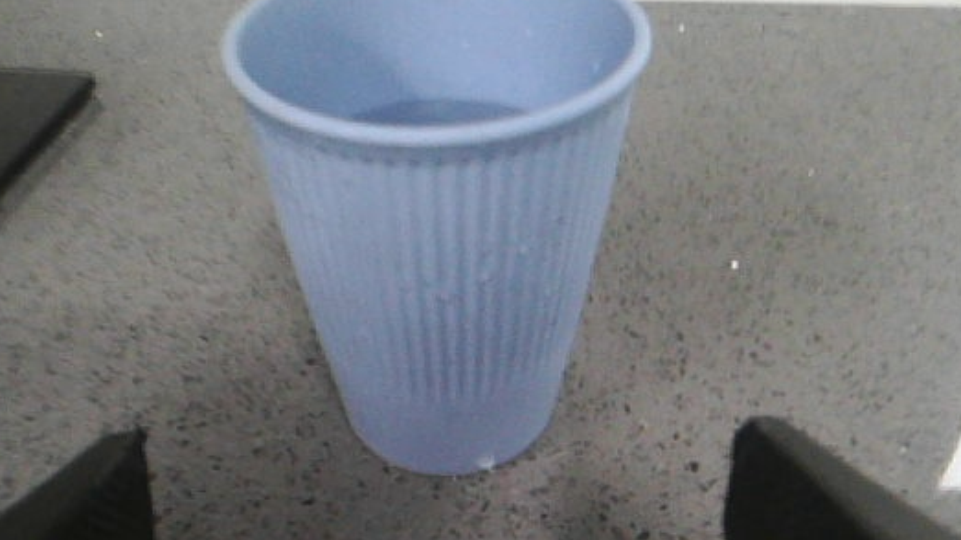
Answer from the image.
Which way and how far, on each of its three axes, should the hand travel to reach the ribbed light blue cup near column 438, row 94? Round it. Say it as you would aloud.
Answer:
zero centimetres left, three centimetres up, eleven centimetres forward
